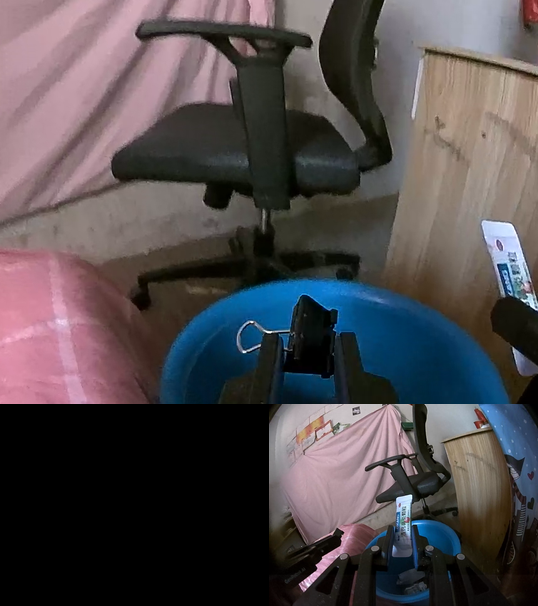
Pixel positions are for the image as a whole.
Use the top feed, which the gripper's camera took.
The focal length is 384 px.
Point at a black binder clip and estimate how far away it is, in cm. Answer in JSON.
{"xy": [312, 332], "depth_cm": 12.4}
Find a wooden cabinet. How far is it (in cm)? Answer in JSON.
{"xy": [509, 176], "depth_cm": 53.9}
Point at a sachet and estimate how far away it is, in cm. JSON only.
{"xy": [512, 270], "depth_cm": 17.0}
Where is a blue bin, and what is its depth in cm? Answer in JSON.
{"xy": [434, 326], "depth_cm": 34.4}
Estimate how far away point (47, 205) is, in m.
0.921
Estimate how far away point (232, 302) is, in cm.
34.0
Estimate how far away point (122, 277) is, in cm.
109.0
